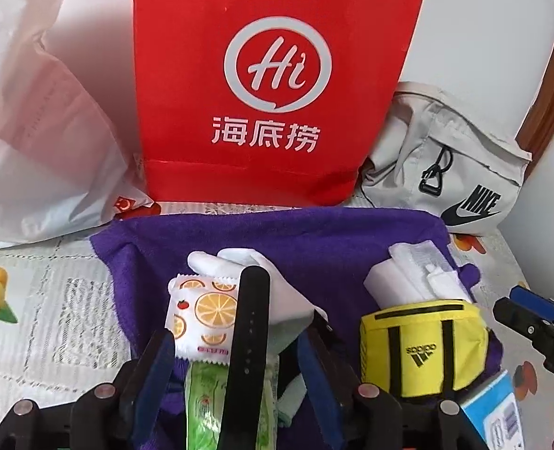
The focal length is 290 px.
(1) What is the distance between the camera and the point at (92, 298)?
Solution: approximately 195 mm
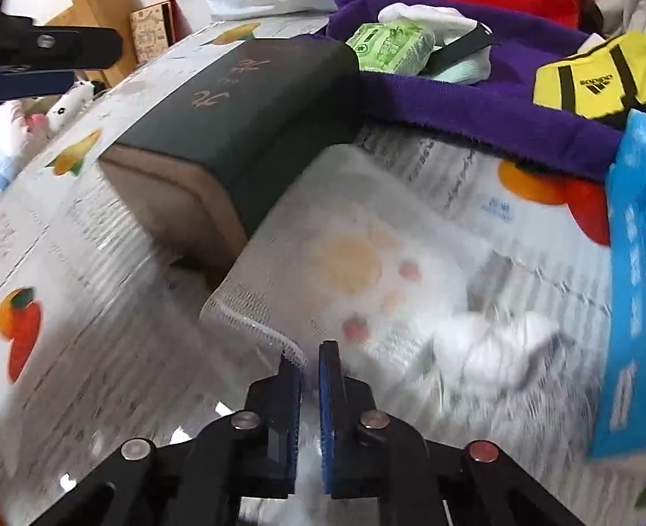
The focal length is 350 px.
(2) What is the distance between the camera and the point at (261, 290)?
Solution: approximately 128 mm
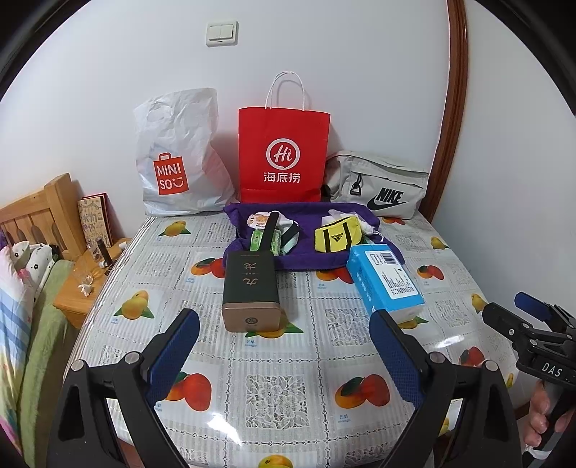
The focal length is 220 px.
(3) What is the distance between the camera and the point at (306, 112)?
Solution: approximately 460 mm
